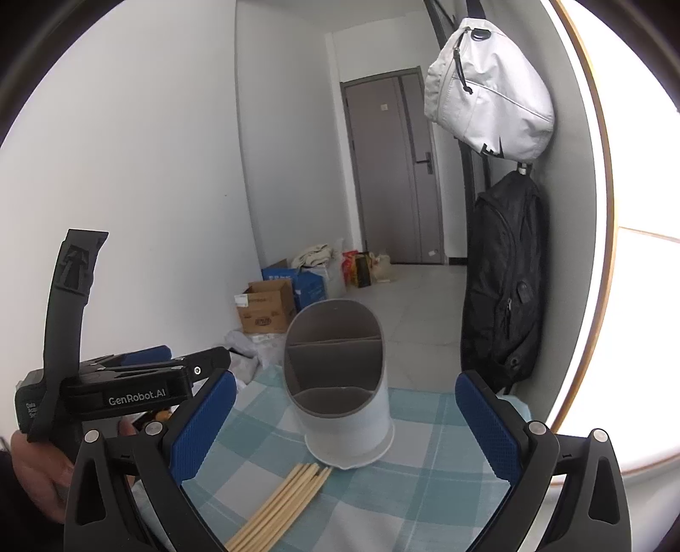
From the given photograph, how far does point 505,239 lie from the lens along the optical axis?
1.209ft

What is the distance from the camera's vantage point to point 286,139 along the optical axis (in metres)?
1.598

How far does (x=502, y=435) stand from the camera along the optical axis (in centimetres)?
6.4

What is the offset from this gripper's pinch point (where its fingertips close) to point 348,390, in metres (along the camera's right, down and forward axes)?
(0.000, 0.058, 0.119)

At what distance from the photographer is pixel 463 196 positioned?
2.115m

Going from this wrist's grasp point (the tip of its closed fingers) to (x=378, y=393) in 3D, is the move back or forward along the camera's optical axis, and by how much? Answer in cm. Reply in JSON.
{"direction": "forward", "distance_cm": 10.8}

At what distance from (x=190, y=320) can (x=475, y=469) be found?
1.200 metres

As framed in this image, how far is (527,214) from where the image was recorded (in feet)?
1.181

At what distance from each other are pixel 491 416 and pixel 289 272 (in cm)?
139.4

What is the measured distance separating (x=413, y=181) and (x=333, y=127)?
95.2 centimetres

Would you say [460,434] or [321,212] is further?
[321,212]

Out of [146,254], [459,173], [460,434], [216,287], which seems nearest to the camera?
[460,434]

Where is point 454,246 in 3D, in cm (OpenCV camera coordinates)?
(102.6, -46.4, 235.3)

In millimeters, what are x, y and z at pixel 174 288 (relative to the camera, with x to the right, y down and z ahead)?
(-758, -27, 964)

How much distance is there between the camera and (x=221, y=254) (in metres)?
1.199

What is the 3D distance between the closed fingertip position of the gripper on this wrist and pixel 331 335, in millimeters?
180

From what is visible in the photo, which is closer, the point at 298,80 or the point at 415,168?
the point at 298,80

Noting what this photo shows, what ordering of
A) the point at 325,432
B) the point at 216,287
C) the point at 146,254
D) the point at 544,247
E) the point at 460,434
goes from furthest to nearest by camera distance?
the point at 216,287 → the point at 146,254 → the point at 544,247 → the point at 460,434 → the point at 325,432

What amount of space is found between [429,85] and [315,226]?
179.6 centimetres

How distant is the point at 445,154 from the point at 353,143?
3.042 ft

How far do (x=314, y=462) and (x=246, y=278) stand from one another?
124.6 centimetres

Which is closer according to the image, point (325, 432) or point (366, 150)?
point (325, 432)

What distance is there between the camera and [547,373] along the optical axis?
352mm

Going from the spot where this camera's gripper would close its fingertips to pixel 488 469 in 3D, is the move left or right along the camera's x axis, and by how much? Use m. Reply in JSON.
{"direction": "right", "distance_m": 0.161}

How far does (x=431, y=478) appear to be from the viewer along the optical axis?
0.232 metres

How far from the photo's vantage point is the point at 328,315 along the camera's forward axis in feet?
1.006

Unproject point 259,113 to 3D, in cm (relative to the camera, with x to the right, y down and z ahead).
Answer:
(-56.8, -116.8, 131.4)
